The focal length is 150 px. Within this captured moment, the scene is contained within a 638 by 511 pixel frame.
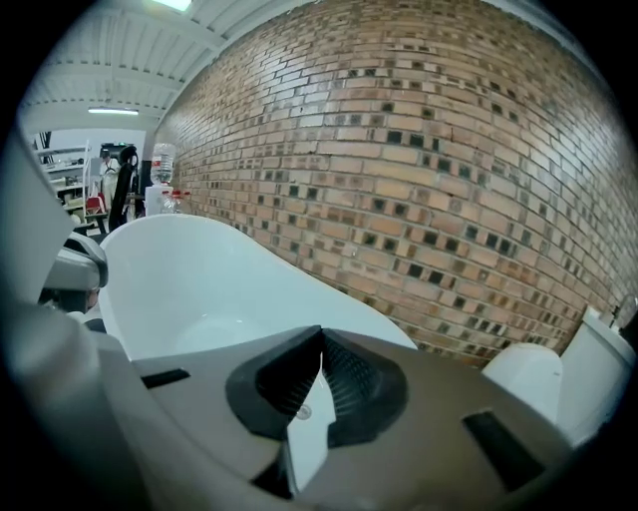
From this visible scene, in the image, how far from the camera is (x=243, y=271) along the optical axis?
0.729 metres

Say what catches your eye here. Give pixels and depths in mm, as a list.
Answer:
- bathtub basin (200, 288): 686 mm

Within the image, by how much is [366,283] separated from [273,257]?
1.422 feet

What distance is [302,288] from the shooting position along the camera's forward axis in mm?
611

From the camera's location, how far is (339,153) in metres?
0.490

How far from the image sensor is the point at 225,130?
29.16 inches

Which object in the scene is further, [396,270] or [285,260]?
[285,260]

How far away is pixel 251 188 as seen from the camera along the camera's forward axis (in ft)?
2.344

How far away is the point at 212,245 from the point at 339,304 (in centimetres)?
74.2

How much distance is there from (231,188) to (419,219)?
0.962 meters

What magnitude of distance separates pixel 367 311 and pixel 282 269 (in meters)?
0.395

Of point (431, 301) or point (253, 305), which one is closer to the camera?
point (431, 301)

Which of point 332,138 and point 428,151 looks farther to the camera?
point 332,138

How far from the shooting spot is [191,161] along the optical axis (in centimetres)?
102.1

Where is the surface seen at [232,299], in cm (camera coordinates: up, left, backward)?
(-26.9, 47.7, -73.5)

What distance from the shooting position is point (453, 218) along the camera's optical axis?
1.231ft

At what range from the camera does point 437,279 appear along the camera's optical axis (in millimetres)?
431

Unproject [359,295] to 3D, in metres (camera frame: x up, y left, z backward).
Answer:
(-0.178, -0.156, -0.570)
